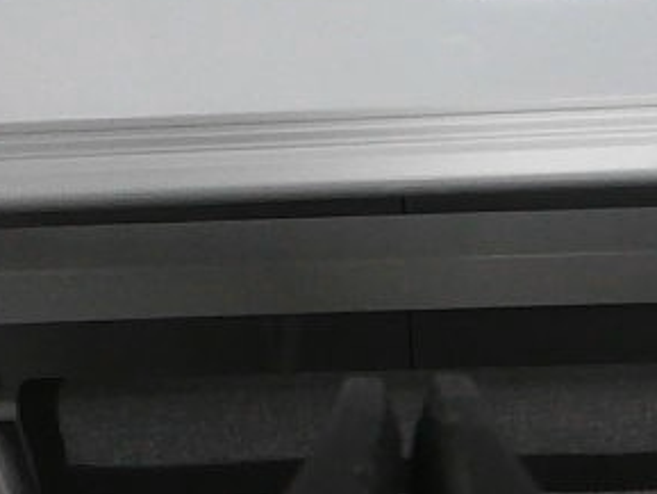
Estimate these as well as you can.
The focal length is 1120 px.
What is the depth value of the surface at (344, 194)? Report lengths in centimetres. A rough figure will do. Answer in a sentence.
The surface at (344, 194) lies at roughly 26 centimeters from the camera.

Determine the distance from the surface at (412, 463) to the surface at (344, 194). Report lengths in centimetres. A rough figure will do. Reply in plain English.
Straight-line distance, the surface at (412, 463) to the surface at (344, 194): 16 centimeters.

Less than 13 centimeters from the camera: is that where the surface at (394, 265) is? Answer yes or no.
no

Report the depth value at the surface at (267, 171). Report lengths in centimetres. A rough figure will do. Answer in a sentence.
From the viewpoint of this photo, the surface at (267, 171) is 26 centimeters away.

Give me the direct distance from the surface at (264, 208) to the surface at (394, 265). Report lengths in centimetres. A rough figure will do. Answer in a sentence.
The surface at (264, 208) and the surface at (394, 265) are 4 centimeters apart.

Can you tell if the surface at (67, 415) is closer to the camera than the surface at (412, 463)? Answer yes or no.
no

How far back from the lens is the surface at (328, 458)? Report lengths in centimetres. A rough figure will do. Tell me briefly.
The camera depth at the surface at (328, 458) is 10 centimeters.

